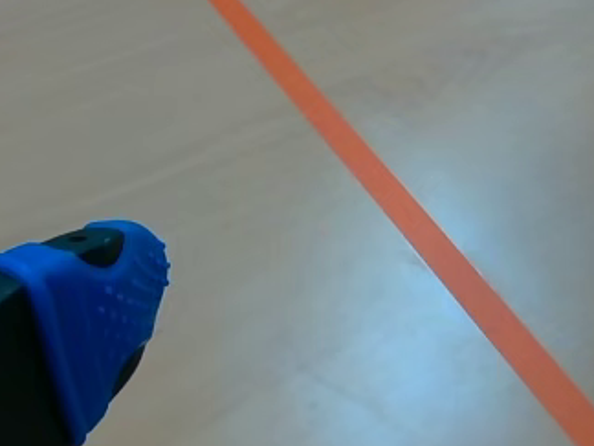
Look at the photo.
### which one is more distant the spot at pixel [43, 279] or the spot at pixel [182, 188]
A: the spot at pixel [182, 188]
B: the spot at pixel [43, 279]
A

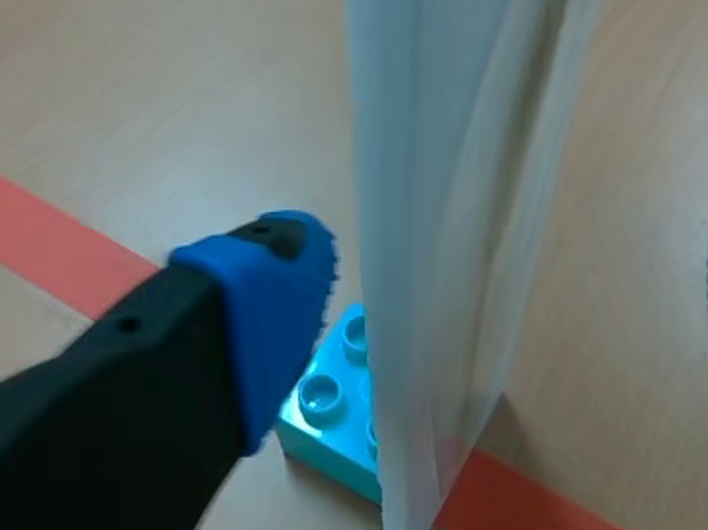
### which one is more distant the spot at pixel [32, 91] or the small cyan brick at [334, 411]
A: the small cyan brick at [334, 411]
B: the spot at pixel [32, 91]
B

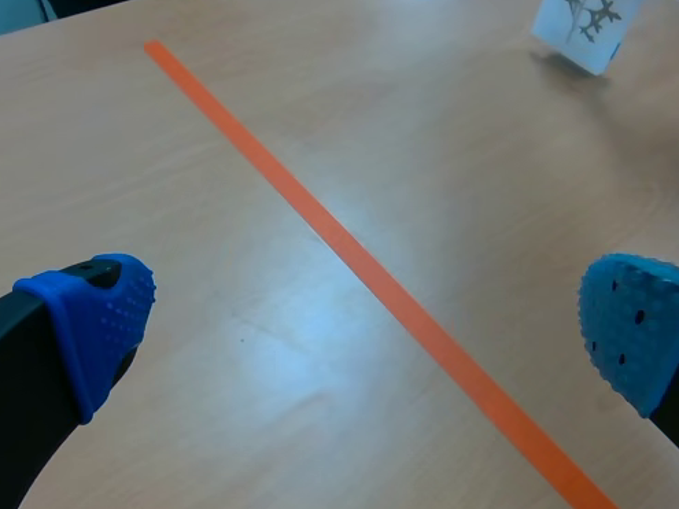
### which one is more distant the spot at pixel [424, 152] or the spot at pixel [243, 331]
A: the spot at pixel [424, 152]
B: the spot at pixel [243, 331]
A

